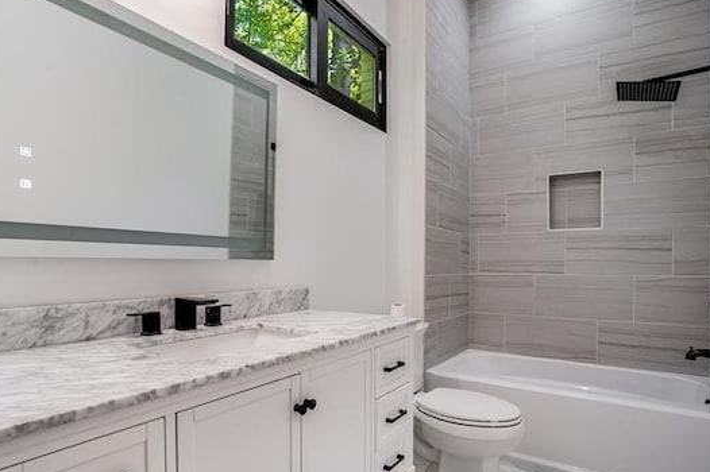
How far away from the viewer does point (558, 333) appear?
2.76 metres

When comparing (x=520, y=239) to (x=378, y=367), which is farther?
(x=520, y=239)

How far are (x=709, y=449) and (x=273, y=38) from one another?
2660 millimetres

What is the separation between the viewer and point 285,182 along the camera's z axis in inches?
72.9

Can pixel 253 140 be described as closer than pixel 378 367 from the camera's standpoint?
No

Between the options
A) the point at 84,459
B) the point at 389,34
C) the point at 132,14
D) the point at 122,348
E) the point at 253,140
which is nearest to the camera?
the point at 84,459

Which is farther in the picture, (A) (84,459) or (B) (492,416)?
(B) (492,416)

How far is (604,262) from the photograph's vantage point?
2.63m

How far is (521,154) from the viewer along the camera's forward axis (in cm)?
295

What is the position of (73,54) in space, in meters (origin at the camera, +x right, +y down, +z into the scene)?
(-0.74, -0.48, 1.16)

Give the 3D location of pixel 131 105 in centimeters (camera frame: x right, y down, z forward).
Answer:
(-66, -38, 129)

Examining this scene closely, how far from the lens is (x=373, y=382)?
1331 millimetres

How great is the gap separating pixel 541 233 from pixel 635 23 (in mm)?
1467

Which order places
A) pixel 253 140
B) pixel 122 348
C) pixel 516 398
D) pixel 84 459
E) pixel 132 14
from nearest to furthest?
pixel 84 459 < pixel 122 348 < pixel 132 14 < pixel 253 140 < pixel 516 398

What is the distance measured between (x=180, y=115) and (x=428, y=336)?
181 cm

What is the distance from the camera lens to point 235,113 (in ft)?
5.31

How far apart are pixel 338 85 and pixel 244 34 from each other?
0.63m

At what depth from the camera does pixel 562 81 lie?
9.30 feet

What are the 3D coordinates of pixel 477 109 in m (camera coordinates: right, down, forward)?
(0.94, -0.96, 3.16)

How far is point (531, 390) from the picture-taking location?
2.18 metres

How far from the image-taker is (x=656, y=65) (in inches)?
100

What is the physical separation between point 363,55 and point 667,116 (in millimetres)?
1901

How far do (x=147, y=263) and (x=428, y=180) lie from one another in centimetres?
167
